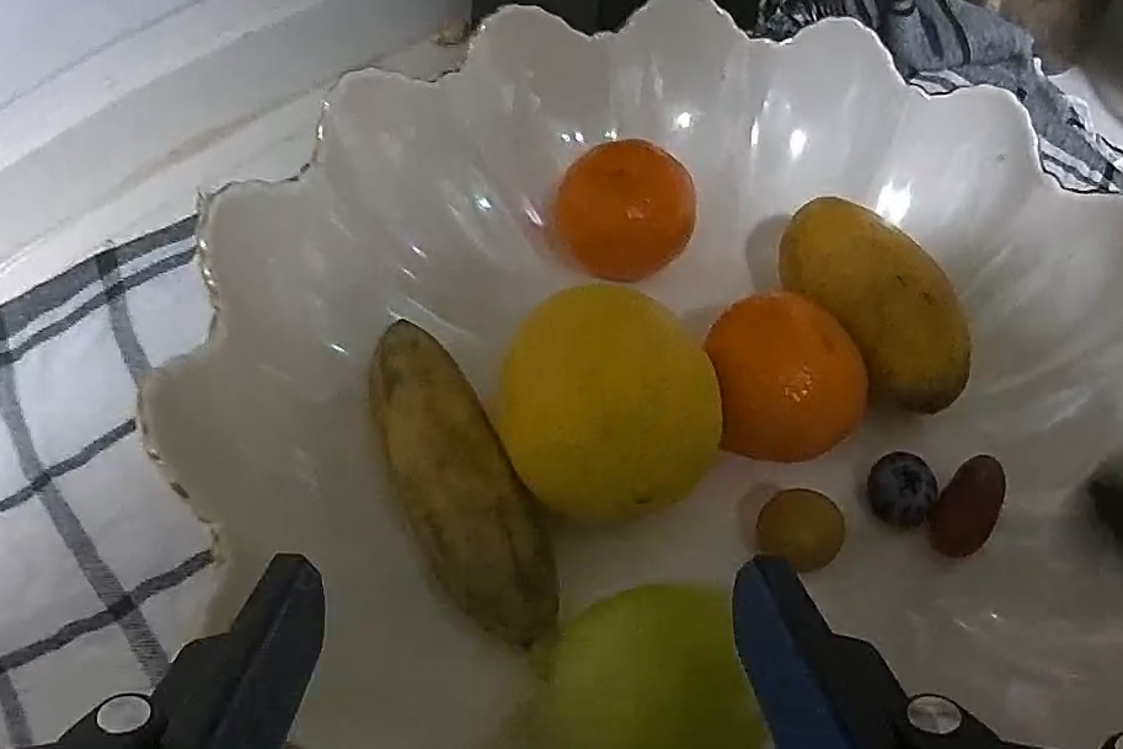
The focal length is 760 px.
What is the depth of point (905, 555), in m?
0.190
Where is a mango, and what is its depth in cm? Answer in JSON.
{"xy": [876, 304], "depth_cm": 20.1}
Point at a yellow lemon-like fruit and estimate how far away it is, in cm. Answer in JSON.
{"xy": [608, 399], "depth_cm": 16.9}
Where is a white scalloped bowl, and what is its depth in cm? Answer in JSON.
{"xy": [967, 126], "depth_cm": 22.3}
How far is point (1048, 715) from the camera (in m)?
0.142
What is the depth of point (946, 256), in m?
0.232
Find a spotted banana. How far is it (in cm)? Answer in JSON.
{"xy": [459, 481], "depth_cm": 18.0}
